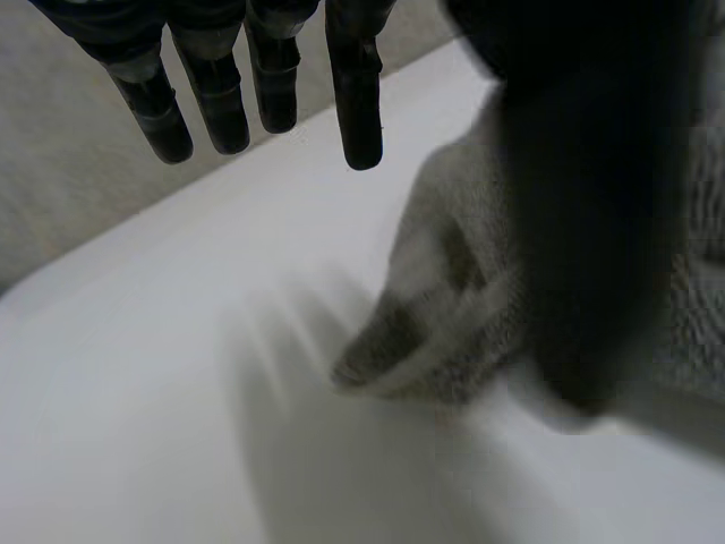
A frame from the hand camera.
1. From the camera's point of view, is the spot at pixel (155, 396) or the spot at pixel (427, 502) farther away?
Of the spot at pixel (427, 502) and the spot at pixel (155, 396), the one farther from the camera is the spot at pixel (155, 396).
2. At what distance from the camera does the spot at pixel (198, 159) appear?
The depth of the spot at pixel (198, 159) is 608mm.
3. In this picture, how far from the camera is the spot at pixel (397, 201)?
Seen from the camera, the spot at pixel (397, 201) lies at a depth of 349mm.
4. Which is nearer to us in this shot, the spot at pixel (126, 147) or the spot at pixel (62, 304)?
Looking at the spot at pixel (126, 147) and the spot at pixel (62, 304), what sits nearer the lens is the spot at pixel (62, 304).
5. what is distance between the spot at pixel (62, 304) and the spot at pixel (126, 147)
Straight-line distance, the spot at pixel (62, 304) to the spot at pixel (126, 147): 225mm.
6. How far back from the lens is the spot at pixel (122, 156)?
Relative to the camera, the spot at pixel (122, 156) sits at a depth of 568mm.
7. How far apart are the spot at pixel (155, 396) and the spot at pixel (397, 201) in real space, point to point?
The spot at pixel (155, 396) and the spot at pixel (397, 201) sit about 219mm from each other.
8. Say how far the spot at pixel (198, 159) is from the spot at pixel (427, 502).
Measured in 3D, the distance from the spot at pixel (198, 159) to the spot at pixel (427, 502) is 560mm.
